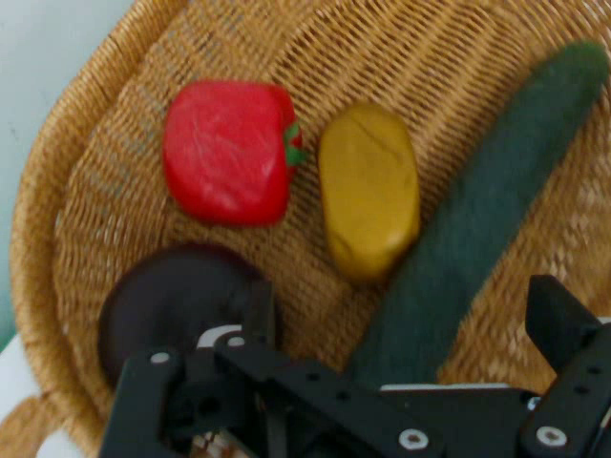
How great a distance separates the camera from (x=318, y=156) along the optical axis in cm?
28.5

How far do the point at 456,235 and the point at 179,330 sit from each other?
5.30 inches

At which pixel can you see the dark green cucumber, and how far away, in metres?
(477, 230), 0.276 metres

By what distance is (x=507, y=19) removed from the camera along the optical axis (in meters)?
0.359

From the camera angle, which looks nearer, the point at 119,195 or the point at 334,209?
the point at 334,209

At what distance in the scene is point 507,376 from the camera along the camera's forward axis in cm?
29.1

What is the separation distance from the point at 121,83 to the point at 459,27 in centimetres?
20.4

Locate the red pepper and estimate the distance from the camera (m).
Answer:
(230, 154), 0.269 m

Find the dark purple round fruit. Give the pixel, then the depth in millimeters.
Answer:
(173, 301), 250 millimeters

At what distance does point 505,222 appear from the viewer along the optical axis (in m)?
0.281

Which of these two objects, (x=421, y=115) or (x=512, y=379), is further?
(x=421, y=115)

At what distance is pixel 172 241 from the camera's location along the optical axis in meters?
0.323

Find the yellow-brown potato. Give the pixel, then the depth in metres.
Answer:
(368, 191), 0.274 metres

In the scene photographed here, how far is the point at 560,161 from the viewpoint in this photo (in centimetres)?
32.1

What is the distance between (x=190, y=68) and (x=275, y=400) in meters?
0.259

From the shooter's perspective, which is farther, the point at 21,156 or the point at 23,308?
the point at 21,156

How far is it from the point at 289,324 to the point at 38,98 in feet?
0.669

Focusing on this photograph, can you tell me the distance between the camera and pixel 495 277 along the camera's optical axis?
307 millimetres

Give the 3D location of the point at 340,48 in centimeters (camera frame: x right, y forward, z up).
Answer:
(2.1, 35.9, 11.2)

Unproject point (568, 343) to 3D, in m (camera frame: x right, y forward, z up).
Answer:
(0.067, 0.150, -0.030)

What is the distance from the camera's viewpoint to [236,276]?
0.258 metres
